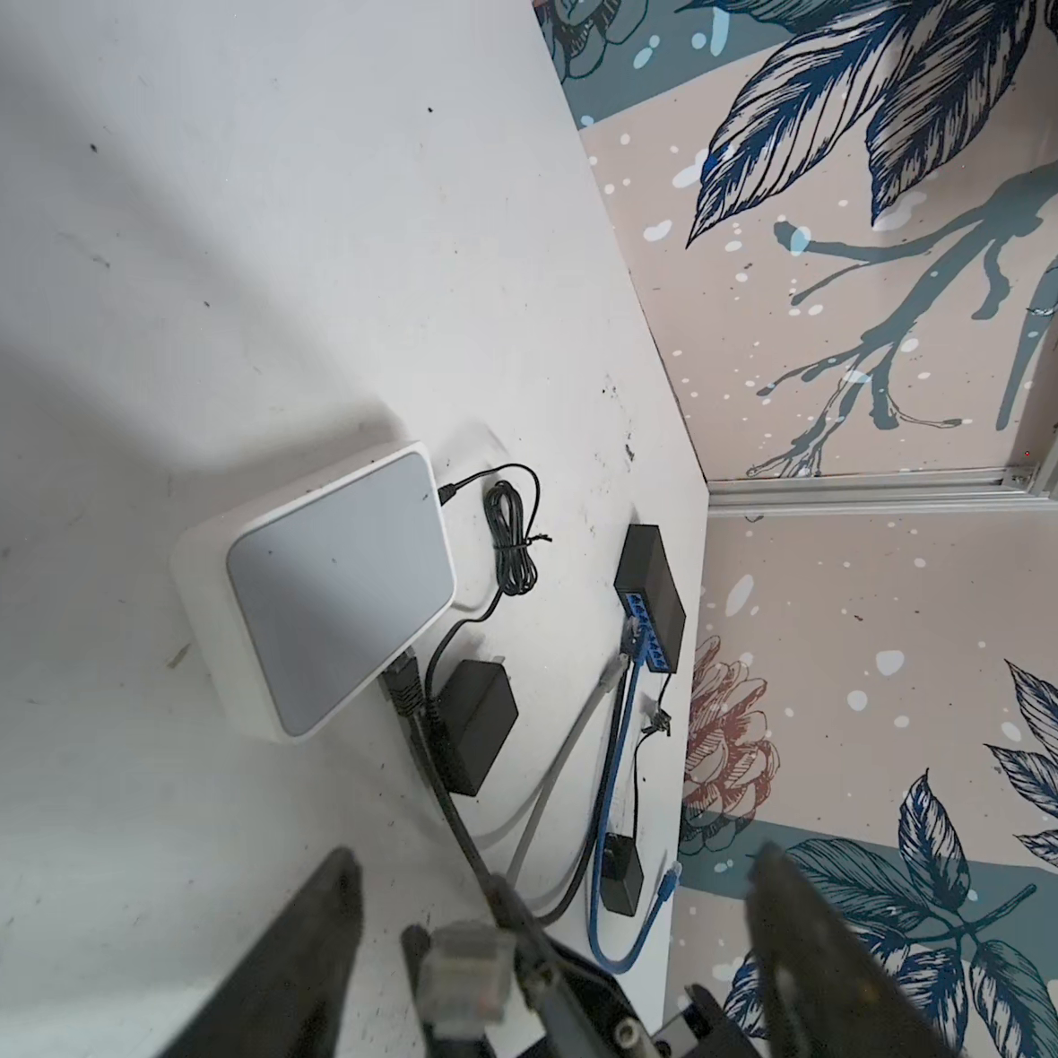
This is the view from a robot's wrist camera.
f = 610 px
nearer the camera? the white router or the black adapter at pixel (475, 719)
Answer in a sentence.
I'd say the white router.
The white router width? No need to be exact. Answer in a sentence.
It measures about 71mm.
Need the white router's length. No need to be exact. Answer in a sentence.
I'd say 102mm.
